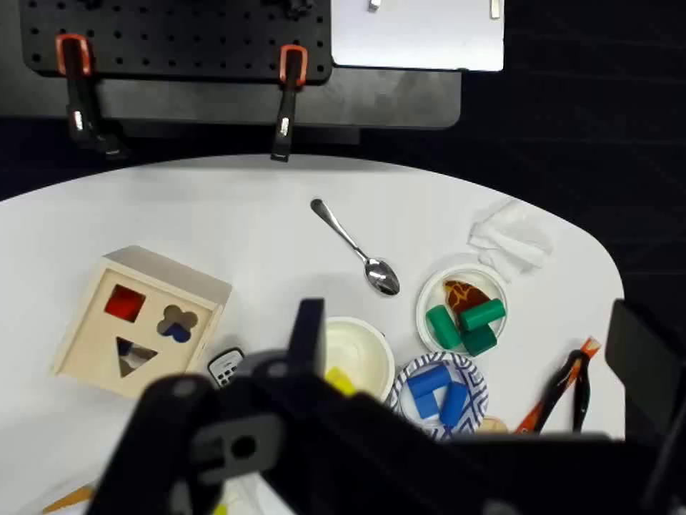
[request] Depth of the point at [669, 234] from the viewer (cm)?
[reply] 173
[request] Depth of the point at [53, 150] from the viewer (cm)?
[reply] 131
[request] Depth of the point at [454, 162] from the viewer (cm)?
[reply] 157
[request] Depth of the point at [554, 138] from the viewer (cm)?
[reply] 161
[request] Depth of the point at [565, 103] from the viewer (cm)?
[reply] 161
[request] Depth of the point at [283, 200] from the viewer (cm)?
[reply] 73
[request] depth of the point at [58, 33]
Report lengths in cm.
[reply] 51
